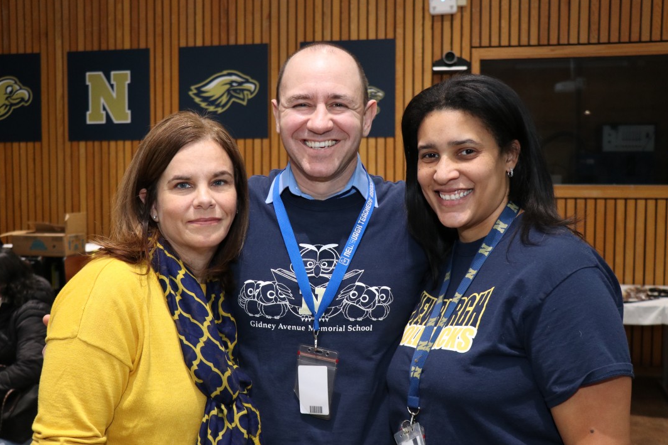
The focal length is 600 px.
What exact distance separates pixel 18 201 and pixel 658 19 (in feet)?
24.5

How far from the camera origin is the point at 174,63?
6.88m

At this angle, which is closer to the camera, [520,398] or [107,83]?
[520,398]

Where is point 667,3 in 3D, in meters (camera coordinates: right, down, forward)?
(3.27, -2.15, 5.96)

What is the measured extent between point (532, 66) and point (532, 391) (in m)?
5.40

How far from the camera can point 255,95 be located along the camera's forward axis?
6627mm

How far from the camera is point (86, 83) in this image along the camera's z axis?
707 centimetres

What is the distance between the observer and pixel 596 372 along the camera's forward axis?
129cm

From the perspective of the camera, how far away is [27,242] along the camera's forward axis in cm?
631

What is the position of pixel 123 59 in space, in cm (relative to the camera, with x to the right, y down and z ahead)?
(-243, -189, 697)

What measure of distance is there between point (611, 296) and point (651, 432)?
389cm

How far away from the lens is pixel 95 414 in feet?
4.72

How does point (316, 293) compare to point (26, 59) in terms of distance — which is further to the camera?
point (26, 59)

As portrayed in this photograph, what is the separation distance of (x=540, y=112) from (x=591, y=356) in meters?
5.28

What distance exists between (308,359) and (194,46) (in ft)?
19.0

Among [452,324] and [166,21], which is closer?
[452,324]

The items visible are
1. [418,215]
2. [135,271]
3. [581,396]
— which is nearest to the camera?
[581,396]

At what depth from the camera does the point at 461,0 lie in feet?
20.4

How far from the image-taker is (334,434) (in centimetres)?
172

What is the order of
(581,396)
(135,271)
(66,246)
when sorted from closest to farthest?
(581,396) → (135,271) → (66,246)

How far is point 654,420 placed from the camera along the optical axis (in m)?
4.79

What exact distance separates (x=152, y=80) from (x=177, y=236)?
5720mm

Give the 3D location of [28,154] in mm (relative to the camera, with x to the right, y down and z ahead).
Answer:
(-3737, -829, 7354)
